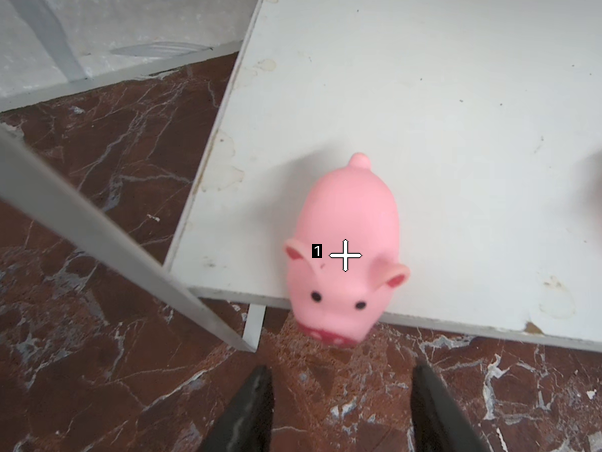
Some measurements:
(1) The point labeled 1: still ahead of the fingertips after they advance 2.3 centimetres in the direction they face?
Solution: No
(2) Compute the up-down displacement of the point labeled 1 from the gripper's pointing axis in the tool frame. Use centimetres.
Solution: Up by 3.4 centimetres
